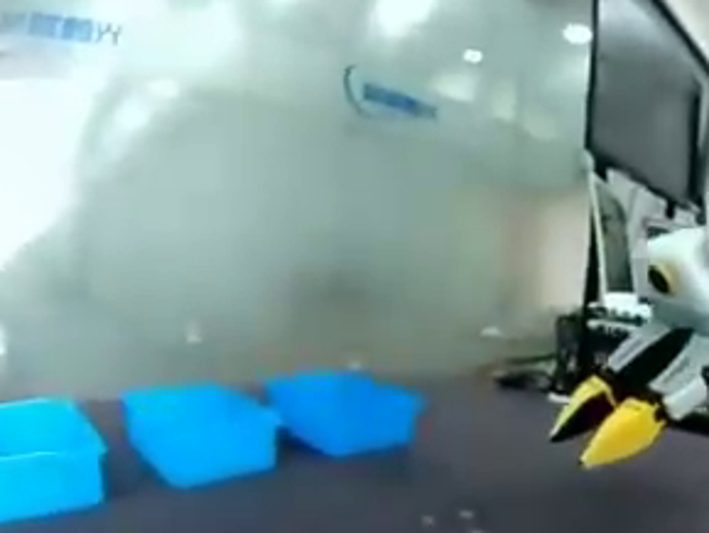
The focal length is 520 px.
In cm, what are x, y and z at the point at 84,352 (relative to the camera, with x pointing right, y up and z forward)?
(-39.2, -10.5, 67.3)

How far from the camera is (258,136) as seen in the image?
831 mm

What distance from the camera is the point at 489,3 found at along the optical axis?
45.81 inches

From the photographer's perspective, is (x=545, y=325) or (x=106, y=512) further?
(x=545, y=325)

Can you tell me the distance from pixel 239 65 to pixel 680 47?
98.07 inches

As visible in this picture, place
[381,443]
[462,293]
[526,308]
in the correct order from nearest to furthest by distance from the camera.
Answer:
[381,443] < [462,293] < [526,308]

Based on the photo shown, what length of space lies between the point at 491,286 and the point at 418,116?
17.48 inches

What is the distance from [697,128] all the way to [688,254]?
1087 millimetres

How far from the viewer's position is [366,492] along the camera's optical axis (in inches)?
16.57

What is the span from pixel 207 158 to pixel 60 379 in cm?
39.1

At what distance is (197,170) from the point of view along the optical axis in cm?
77.1

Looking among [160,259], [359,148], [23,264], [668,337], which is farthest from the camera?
[359,148]

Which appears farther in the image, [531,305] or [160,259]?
[531,305]

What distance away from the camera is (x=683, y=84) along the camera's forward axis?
1.028m

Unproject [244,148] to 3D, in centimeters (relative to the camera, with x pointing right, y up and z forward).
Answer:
(-18.0, 19.3, 81.8)

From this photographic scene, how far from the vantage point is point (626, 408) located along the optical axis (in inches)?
11.81

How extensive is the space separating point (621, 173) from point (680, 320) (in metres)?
0.616

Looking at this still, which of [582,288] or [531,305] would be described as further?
[582,288]

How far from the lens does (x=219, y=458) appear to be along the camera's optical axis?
42.8 cm

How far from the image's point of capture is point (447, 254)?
3.660 ft

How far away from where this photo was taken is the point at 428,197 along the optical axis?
42.12 inches

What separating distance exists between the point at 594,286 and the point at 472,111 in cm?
47.9

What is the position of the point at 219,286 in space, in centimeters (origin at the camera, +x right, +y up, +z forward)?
(-21.3, -2.6, 80.5)
